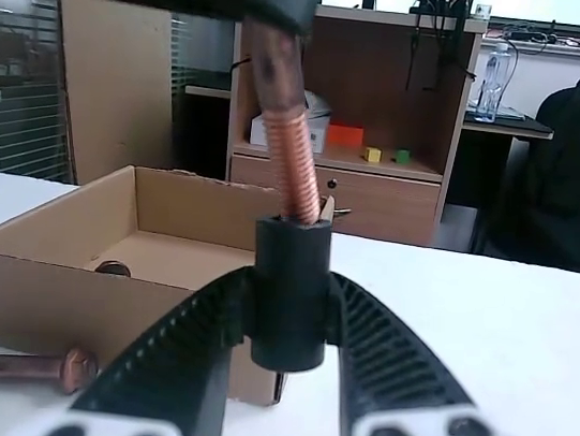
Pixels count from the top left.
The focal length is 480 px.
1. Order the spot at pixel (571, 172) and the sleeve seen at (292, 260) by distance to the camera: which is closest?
sleeve seen at (292, 260)
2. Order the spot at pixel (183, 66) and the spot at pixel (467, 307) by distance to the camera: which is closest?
spot at pixel (467, 307)
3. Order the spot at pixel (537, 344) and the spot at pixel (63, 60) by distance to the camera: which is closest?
spot at pixel (537, 344)
